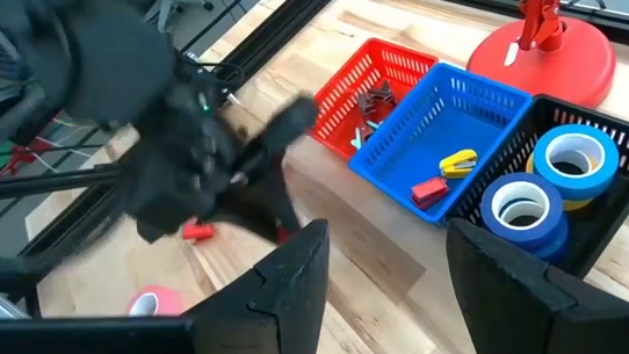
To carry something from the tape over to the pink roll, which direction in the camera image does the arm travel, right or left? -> left
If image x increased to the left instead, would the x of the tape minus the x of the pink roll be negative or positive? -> negative
